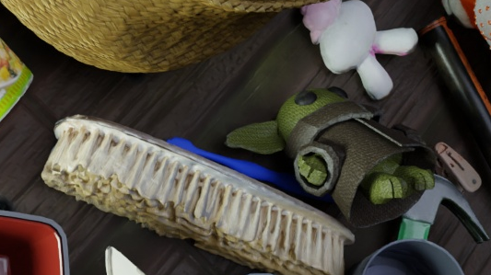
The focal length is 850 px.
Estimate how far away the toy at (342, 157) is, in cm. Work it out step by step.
Edge pixels: (225, 143), (434, 181)
Real span across the view ≈ 17.9 cm
Span in the image = √((434 - 225)² + (181 - 143)²) = 212 px
Distance from the camera = focal length × real span / span in the image = 850 × 17.9 / 212 = 71.8 cm
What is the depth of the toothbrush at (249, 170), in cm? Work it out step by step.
Edge pixels: (177, 137), (330, 201)
Real span across the view ≈ 14.7 cm
Span in the image = √((330 - 177)² + (201 - 137)²) = 166 px
Distance from the camera = focal length × real span / span in the image = 850 × 14.7 / 166 = 75.3 cm
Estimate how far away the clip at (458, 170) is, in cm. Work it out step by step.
Edge pixels: (435, 143), (478, 189)
Real span across the view ≈ 6.1 cm
Span in the image = √((478 - 435)² + (189 - 143)²) = 63 px
Distance from the camera = focal length × real span / span in the image = 850 × 6.1 / 63 = 82.3 cm
